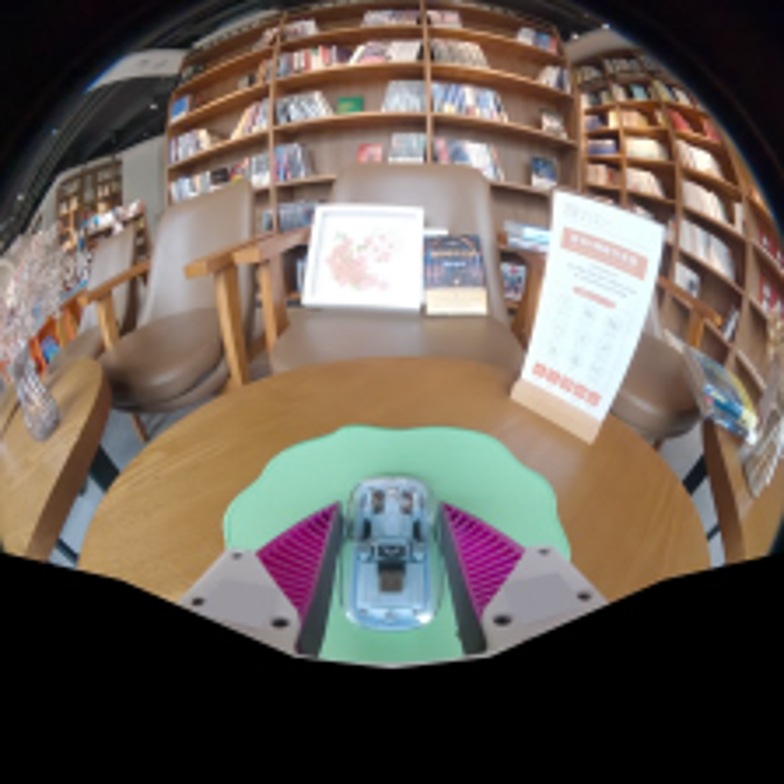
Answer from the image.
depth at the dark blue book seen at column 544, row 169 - 129.3 cm
